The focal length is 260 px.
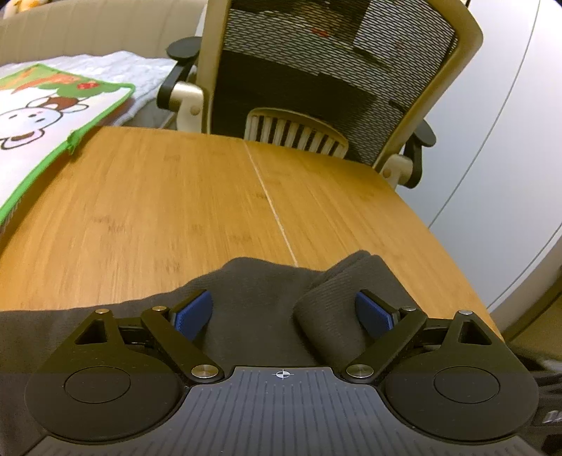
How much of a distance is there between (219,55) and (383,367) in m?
0.48

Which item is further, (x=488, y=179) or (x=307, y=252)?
(x=488, y=179)

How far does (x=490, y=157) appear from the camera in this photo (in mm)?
587

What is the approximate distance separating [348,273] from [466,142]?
2.780 ft

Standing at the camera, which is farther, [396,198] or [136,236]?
[396,198]

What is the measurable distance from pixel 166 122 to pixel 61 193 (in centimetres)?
31.6

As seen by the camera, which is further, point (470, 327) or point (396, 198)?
point (396, 198)

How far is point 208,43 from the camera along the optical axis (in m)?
0.36

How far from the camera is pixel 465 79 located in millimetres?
644

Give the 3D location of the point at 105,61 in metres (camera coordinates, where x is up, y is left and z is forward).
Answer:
(0.623, 0.647, 0.642)

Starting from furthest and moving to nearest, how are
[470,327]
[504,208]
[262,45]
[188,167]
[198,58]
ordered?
[504,208] → [198,58] → [262,45] → [188,167] → [470,327]

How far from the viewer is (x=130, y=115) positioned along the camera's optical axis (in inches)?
15.00

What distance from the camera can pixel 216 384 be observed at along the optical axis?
0.05m

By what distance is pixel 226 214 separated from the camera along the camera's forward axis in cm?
23.8

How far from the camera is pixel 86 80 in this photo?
417mm

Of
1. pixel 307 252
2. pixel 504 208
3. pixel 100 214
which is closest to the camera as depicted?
pixel 100 214

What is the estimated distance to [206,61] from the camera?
0.38m

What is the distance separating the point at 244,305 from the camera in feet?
0.47

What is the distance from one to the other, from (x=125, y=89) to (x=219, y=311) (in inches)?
19.44

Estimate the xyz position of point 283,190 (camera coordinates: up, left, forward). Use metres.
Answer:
(0.047, -0.001, 0.303)

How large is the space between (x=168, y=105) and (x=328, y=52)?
29.9 cm

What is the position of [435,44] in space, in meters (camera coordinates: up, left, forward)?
(0.309, -0.253, 0.293)

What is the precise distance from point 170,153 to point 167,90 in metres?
0.21
